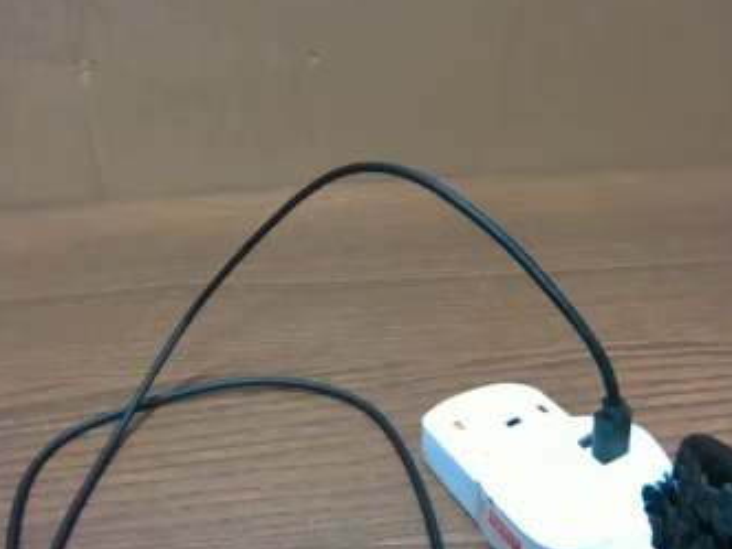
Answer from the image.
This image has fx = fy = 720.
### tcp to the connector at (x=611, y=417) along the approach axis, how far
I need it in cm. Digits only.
12.9

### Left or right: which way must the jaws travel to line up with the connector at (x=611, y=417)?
right

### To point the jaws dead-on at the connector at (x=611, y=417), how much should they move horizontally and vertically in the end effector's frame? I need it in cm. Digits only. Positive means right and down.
10.1, 10.3

